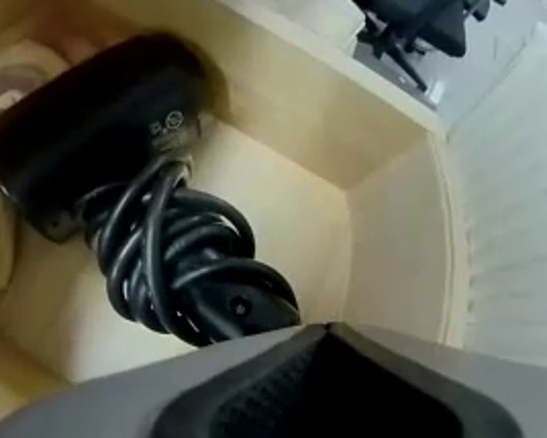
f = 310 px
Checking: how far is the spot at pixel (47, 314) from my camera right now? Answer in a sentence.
The spot at pixel (47, 314) has a depth from the camera of 7.0 inches.

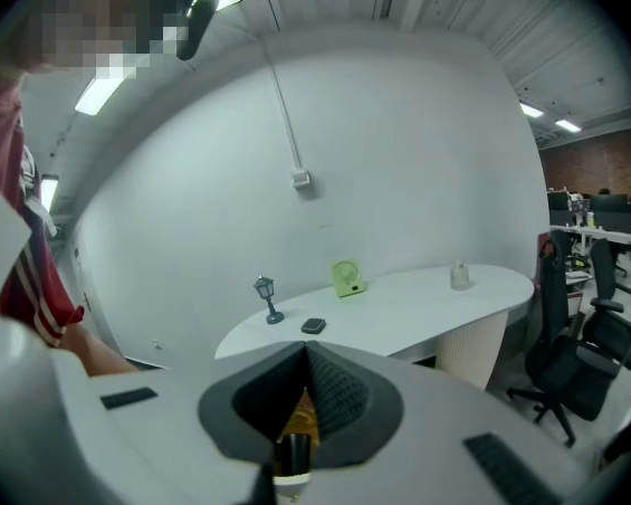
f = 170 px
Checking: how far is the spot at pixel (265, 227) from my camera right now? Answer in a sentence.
The spot at pixel (265, 227) has a depth from the camera of 35.5 inches.

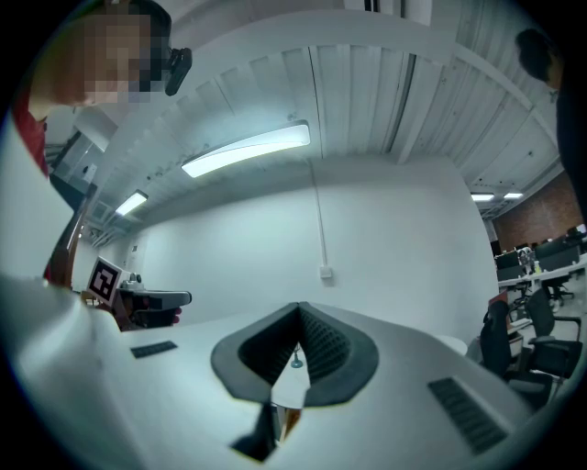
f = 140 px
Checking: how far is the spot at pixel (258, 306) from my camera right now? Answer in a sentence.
The spot at pixel (258, 306) has a depth from the camera of 44.0 inches.

